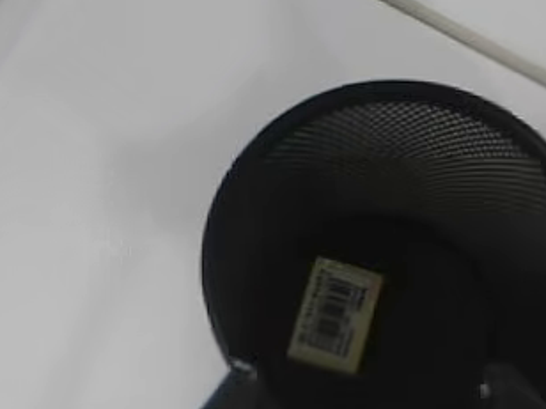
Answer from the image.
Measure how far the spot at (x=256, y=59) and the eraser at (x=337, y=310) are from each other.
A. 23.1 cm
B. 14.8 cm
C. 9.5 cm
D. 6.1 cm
C
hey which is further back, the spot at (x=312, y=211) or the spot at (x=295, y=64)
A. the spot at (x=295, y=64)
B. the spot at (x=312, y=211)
A
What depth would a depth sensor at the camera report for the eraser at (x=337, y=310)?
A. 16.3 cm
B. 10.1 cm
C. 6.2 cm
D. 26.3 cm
D
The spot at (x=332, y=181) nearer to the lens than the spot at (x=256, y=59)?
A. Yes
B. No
A
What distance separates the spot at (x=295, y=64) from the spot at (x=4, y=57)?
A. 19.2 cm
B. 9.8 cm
B
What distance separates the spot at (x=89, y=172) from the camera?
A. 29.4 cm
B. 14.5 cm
A
